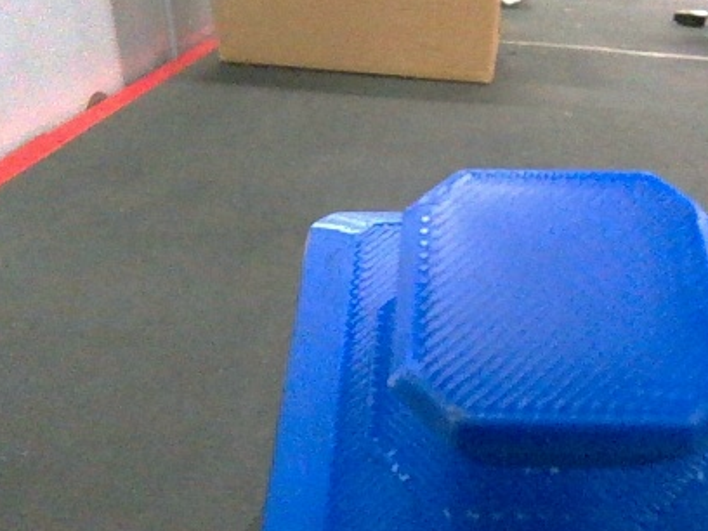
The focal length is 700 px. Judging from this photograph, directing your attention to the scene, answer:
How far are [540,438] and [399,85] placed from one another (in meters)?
1.129

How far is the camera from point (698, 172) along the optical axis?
2.709ft

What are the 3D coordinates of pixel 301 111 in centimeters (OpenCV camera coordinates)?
(-7.1, -21.3, 101.2)

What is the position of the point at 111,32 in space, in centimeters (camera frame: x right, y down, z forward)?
(-34.4, -33.5, 108.5)

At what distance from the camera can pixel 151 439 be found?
428mm

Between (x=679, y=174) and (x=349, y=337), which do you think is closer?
(x=349, y=337)

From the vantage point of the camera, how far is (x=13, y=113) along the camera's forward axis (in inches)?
34.88

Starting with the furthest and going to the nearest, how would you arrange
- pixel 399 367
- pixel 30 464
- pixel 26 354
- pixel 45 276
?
pixel 45 276
pixel 26 354
pixel 30 464
pixel 399 367

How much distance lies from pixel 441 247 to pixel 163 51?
50.32 inches

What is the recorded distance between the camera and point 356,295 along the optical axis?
7.3cm

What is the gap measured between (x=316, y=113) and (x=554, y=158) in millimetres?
340

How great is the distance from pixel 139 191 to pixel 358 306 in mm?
730

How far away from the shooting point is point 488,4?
3.557 feet

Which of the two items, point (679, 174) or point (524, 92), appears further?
point (524, 92)

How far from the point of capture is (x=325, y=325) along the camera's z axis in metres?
0.072

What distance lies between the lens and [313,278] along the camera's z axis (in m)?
0.074

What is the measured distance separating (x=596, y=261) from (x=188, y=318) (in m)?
0.504

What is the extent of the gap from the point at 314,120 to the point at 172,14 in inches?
18.17

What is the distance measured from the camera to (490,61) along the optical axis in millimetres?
1137

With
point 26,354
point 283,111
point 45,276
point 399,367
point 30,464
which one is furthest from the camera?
point 283,111

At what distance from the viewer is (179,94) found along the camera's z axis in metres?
1.079

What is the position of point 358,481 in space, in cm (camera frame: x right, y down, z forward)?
(0.0, 2.1, 6.6)

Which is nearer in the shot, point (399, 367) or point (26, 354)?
point (399, 367)
